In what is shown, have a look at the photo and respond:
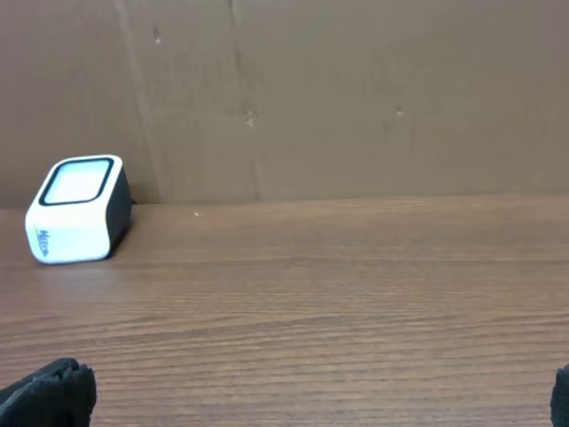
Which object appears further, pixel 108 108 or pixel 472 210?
pixel 108 108

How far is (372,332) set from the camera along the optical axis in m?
0.376

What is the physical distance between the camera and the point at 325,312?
1.341 ft

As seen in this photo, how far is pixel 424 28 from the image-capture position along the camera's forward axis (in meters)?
0.523

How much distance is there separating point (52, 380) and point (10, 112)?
2.283ft

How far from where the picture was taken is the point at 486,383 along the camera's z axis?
1.021 ft

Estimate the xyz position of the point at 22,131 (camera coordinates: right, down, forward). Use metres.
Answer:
(-0.361, -0.114, 0.683)

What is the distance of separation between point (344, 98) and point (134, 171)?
31.2 centimetres

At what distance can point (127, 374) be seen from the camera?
374 mm

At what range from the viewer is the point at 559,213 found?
51.6cm

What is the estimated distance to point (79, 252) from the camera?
1.790 feet

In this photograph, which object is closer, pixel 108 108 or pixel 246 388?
pixel 246 388

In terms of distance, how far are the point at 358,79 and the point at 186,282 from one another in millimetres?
310

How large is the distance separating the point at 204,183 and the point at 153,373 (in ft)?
1.099

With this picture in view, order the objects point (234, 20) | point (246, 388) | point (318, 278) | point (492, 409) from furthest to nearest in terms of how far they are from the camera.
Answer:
point (234, 20) → point (318, 278) → point (246, 388) → point (492, 409)

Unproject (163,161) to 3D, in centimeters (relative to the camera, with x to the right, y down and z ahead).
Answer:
(-16.4, -7.1, 66.0)

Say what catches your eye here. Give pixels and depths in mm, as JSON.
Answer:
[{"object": "brown cardboard wall", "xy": [451, 72], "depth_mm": 537}]

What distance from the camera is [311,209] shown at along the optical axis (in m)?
0.608
